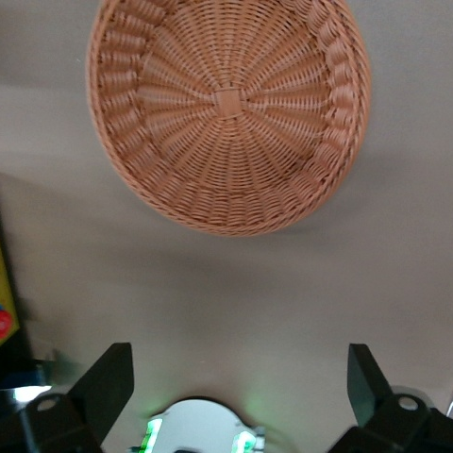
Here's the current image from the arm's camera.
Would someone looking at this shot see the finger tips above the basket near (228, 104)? no
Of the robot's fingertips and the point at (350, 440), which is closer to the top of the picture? the robot's fingertips
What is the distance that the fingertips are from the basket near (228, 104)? 0.320 metres
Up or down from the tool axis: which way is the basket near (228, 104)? up
